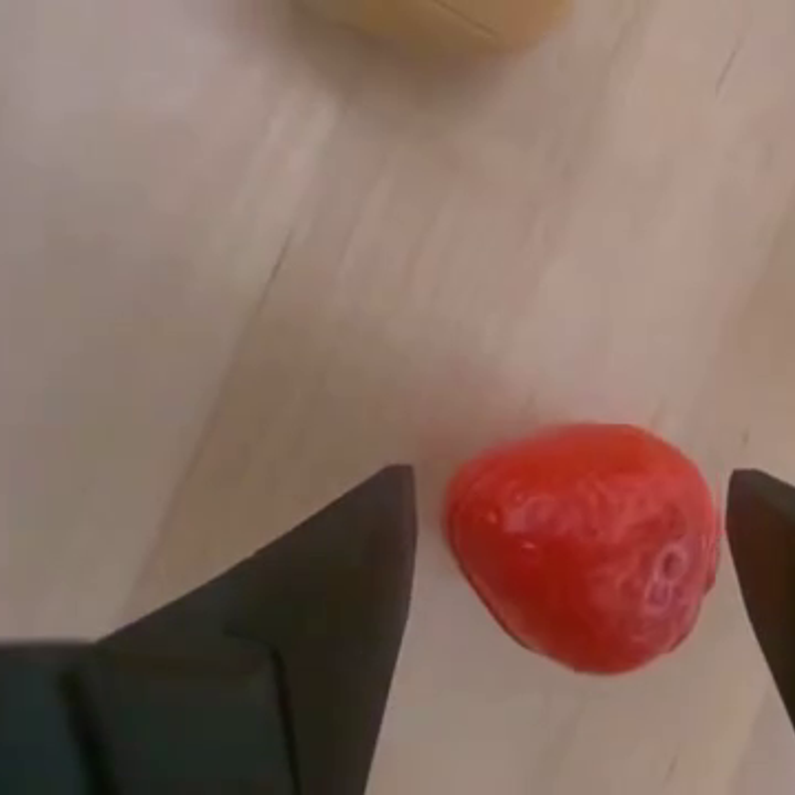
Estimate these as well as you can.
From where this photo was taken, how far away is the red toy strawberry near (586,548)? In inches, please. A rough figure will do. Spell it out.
Four inches.

